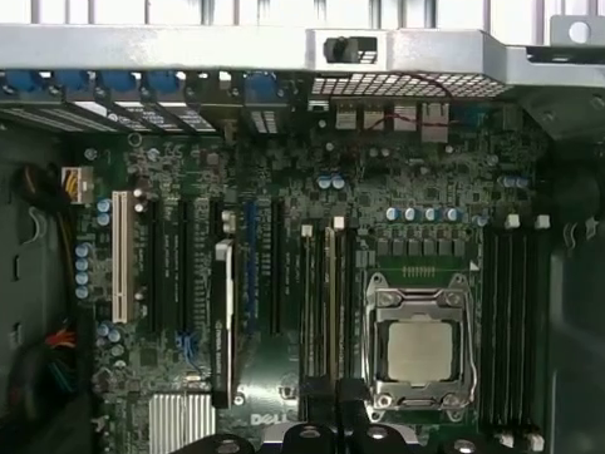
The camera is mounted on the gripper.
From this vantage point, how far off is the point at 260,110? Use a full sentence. In this image, the depth of the point at 260,110 is roughly 23.6 centimetres.
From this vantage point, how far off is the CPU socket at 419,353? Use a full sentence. In this image, the depth of the CPU socket at 419,353 is roughly 33.5 centimetres.
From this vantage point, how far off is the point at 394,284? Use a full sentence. In this image, the depth of the point at 394,284 is roughly 33.9 centimetres.
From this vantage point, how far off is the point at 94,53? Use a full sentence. In this image, the depth of the point at 94,53 is roughly 17.8 centimetres.
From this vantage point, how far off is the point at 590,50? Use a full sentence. In this image, the depth of the point at 590,50 is roughly 20.0 centimetres.
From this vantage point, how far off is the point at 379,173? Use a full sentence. In this image, the depth of the point at 379,173 is roughly 33.5 centimetres.
